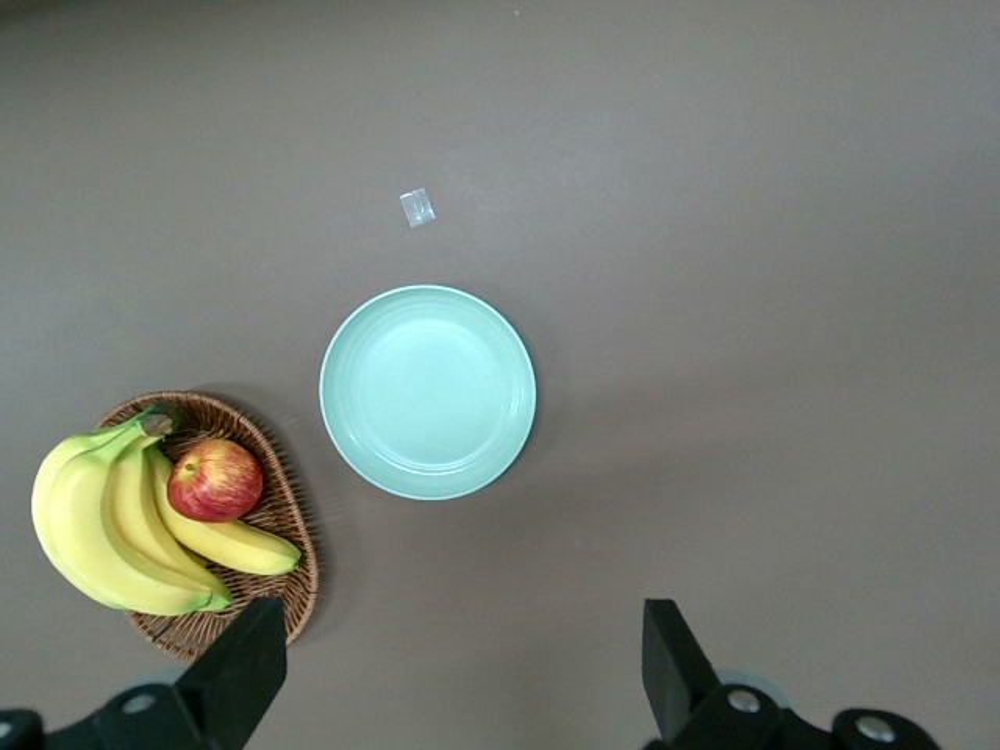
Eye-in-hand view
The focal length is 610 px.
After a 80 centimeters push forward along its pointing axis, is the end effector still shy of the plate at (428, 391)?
No
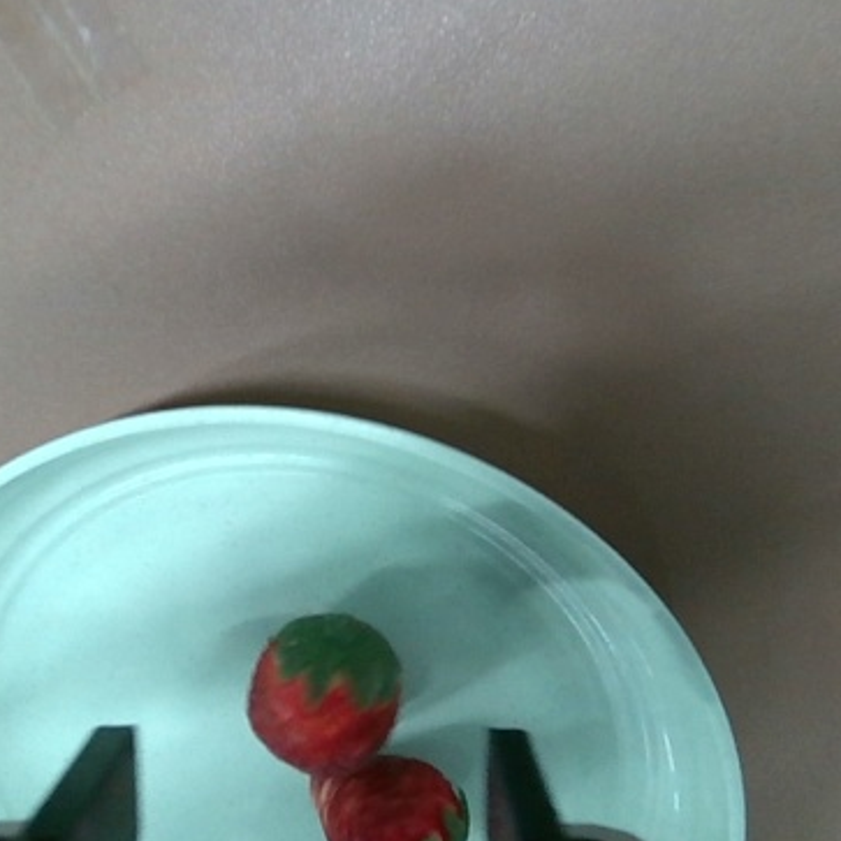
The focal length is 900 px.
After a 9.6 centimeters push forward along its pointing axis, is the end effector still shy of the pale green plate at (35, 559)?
No
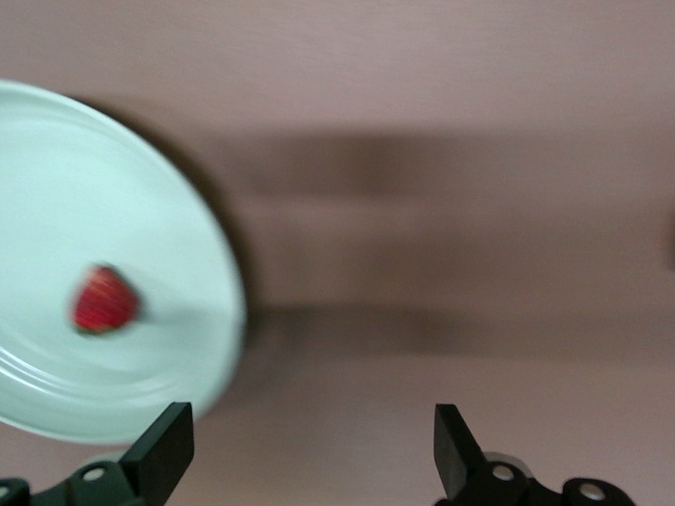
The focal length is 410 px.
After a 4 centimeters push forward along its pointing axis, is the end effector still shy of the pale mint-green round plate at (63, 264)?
Yes
